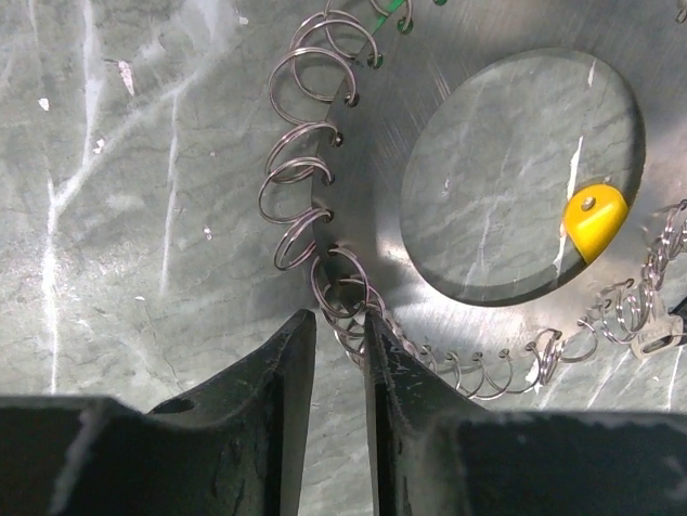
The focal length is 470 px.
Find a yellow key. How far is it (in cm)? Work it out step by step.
Location: (596, 206)
Edges: (572, 239), (619, 192)
Apparent span = √((619 - 572)² + (239 - 192)²) = 66 px
True span ≈ 2.3 cm
Depth = focal length · true span / apparent span = 470 · 2.3 / 66 = 16.4 cm
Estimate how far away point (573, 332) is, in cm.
19.1
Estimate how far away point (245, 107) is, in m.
0.125
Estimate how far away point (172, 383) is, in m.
0.158
